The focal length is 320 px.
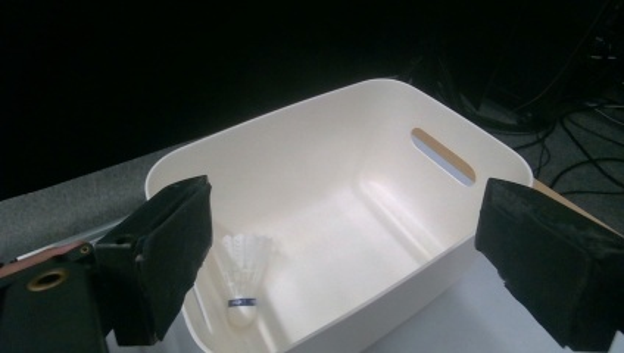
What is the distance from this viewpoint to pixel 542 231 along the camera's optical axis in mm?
72

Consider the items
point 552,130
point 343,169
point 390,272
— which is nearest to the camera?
point 390,272

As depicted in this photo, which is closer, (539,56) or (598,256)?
(598,256)

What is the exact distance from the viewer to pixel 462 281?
1.079 feet

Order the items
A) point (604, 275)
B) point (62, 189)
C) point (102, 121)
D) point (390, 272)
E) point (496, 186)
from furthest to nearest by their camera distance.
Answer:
point (62, 189) > point (102, 121) > point (390, 272) > point (496, 186) > point (604, 275)

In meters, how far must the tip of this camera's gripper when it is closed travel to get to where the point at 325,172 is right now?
0.267

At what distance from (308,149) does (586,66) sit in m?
1.579

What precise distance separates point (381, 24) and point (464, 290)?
1293 millimetres

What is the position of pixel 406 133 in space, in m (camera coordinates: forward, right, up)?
(0.344, 0.103, 0.046)

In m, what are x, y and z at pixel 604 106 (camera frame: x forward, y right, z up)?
(1.577, 1.452, 0.345)

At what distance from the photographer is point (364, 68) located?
1.472 m

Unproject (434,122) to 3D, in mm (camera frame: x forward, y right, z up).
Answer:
(305, 118, 51)

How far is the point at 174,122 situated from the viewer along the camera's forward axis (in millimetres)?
1253

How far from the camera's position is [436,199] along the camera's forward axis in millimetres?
342

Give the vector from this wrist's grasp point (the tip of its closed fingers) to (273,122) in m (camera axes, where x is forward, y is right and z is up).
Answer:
(0.184, -0.044, 0.056)

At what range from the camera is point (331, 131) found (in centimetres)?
34.3

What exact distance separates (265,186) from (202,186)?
0.855ft

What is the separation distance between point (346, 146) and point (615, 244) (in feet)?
1.019

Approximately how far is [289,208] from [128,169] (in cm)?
128.4

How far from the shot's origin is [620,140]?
1408 mm

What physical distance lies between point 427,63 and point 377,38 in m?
0.256

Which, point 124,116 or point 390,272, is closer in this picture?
point 390,272

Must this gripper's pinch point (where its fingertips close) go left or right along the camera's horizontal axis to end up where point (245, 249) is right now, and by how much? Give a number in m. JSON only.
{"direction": "left", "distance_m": 0.071}

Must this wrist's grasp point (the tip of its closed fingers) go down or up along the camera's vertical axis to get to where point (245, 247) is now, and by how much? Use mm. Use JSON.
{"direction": "down", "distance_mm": 61}

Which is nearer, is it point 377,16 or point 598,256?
point 598,256

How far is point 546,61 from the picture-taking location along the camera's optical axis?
119.1cm

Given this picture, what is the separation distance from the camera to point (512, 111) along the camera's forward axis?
1.539 metres
